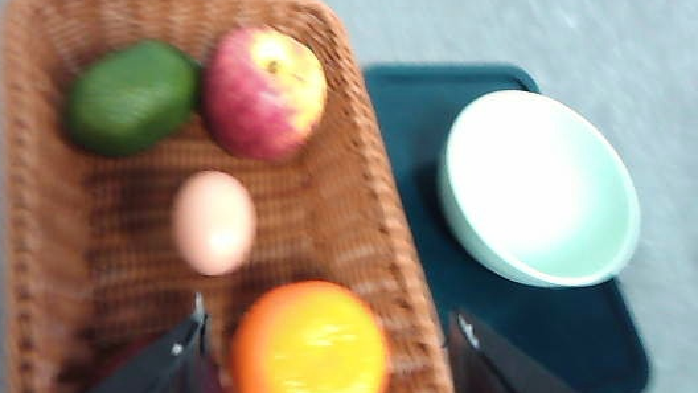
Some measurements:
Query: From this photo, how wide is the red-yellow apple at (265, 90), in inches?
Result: 2.8 inches
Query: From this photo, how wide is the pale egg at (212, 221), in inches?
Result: 1.8 inches
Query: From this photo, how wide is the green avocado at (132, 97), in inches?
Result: 2.1 inches
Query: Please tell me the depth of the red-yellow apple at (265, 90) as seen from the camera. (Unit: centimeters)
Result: 33.0 centimeters
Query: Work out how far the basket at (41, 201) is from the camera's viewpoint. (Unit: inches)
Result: 11.3 inches
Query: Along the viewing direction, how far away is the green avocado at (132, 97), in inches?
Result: 12.6 inches
